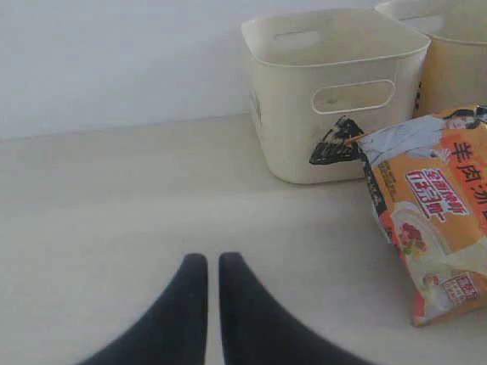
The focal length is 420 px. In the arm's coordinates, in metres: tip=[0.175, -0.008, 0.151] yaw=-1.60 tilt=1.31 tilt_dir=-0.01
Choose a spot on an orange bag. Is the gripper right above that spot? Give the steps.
Orange bag: at (436, 221)
Going straight down, the gripper lands: below the picture
Gap right in the picture ≈ 0.142 m
Gap up in the picture ≈ 0.139 m
Picture right, in the arm's axes = (cos(yaw), sin(yaw)) = (cos(-1.60), sin(-1.60)) = (-0.029, -1.000)
Picture up, in the arm's axes = (-sin(yaw), cos(yaw)) = (1.000, -0.029)
Move = gap right · picture right + gap up · picture up = 0.142 · (-0.029, -1.000) + 0.139 · (1.000, -0.029) = (0.135, -0.146) m
Goal = tip + move = (0.175, -0.008) + (0.135, -0.146) = (0.310, -0.154) m
Distance to move = √(0.135² + (-0.146)²) = 0.199 m
Lined up (within 0.02 m)? 0.199 ≥ 0.02, so no
